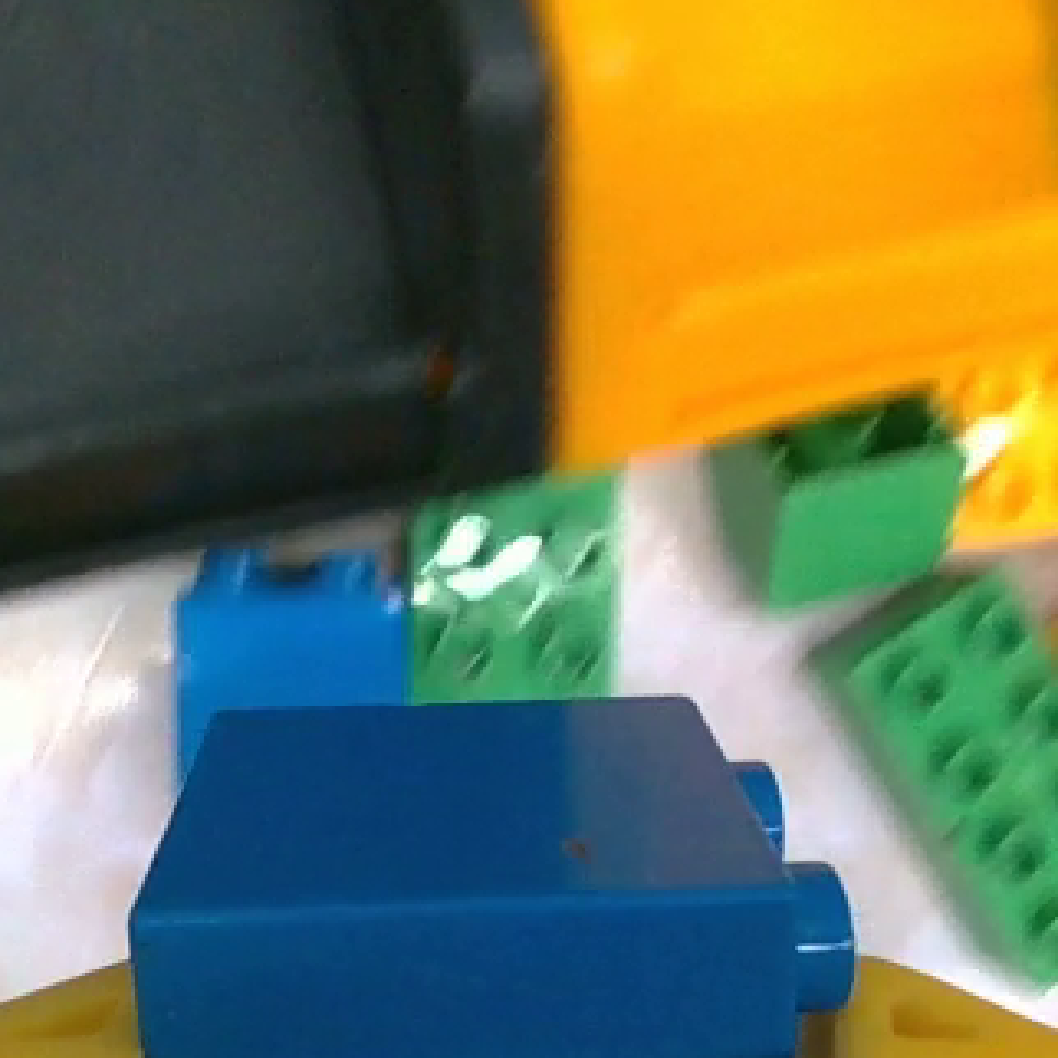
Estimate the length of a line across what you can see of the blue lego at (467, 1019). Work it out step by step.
Real size: about 4.3 cm
Edge pixels: (142, 1029), (828, 1009)
Size in the image = sqrt((828 - 142)^2 + (1029 - 1009)^2) = 686 px
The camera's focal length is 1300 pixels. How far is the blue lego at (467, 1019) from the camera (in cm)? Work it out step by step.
Depth = focal length * real size / size in the image = 1300 * 4.3 / 686 = 8.1 cm
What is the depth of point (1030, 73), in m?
0.223
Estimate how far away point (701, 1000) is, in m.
0.075
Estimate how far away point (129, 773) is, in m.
0.204
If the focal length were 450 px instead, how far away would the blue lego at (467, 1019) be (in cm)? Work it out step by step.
Depth = focal length * real size / size in the image = 450 * 4.3 / 686 = 2.8 cm
